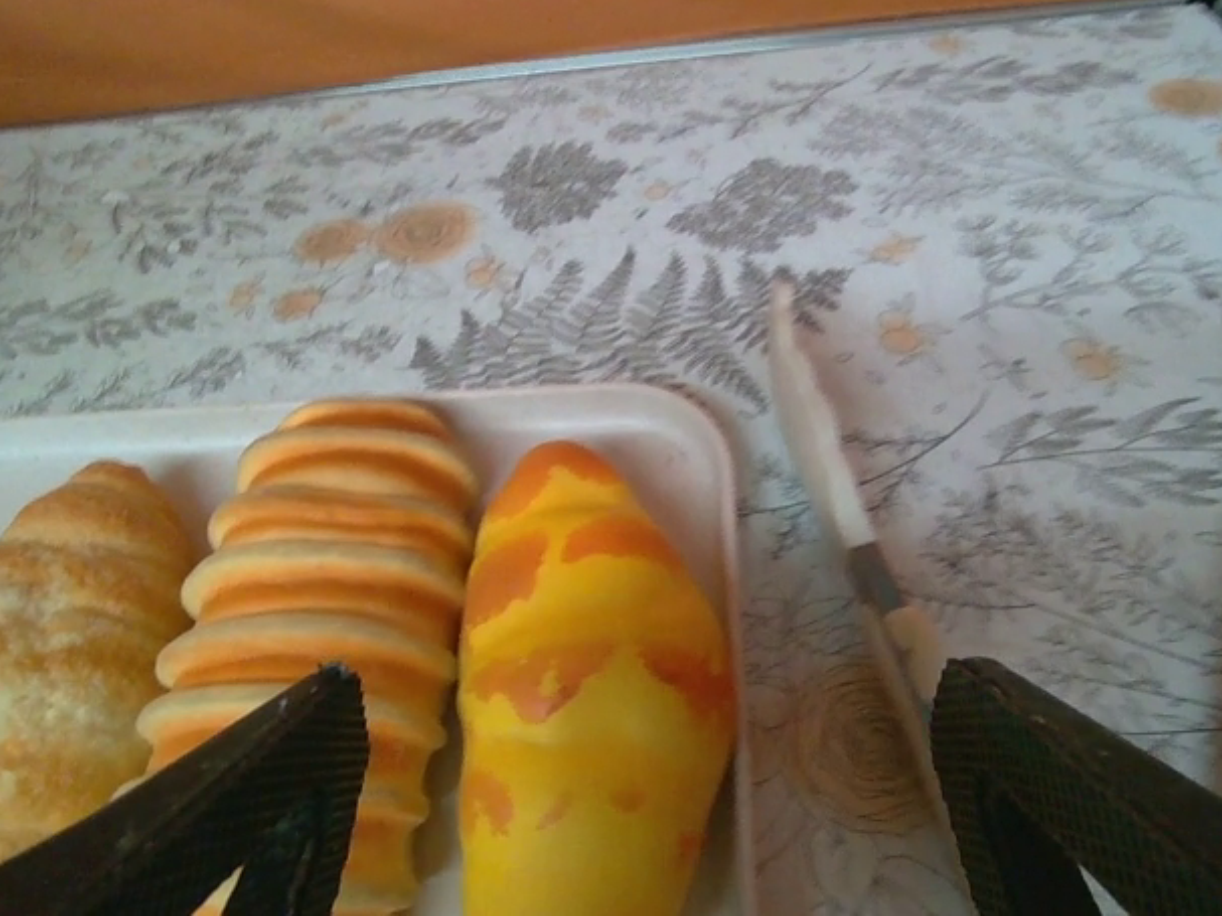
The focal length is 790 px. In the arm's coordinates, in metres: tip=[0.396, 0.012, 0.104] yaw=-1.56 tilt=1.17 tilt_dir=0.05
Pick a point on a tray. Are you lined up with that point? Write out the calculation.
Tray: at (665, 443)
Going straight down, the gripper lands at: (688, 841)
Offset right in the image ≈ -0.003 m
Offset up in the image ≈ 0.114 m
Image right, in the arm's axes = (cos(yaw), sin(yaw)) = (cos(-1.56), sin(-1.56)) = (0.011, -1.000)
Image up, in the arm's axes = (-sin(yaw), cos(yaw)) = (1.000, 0.011)
Move = offset right · image right + offset up · image up = -0.003 · (0.011, -1.000) + 0.114 · (1.000, 0.011) = (0.114, 0.004) m
New position = tip + move = (0.396, 0.012) + (0.114, 0.004) = (0.510, 0.016) m
Length of the move = √(0.114² + 0.004²) = 0.114 m
Lined up (within 0.02 m)? 0.114 ≥ 0.02, so no
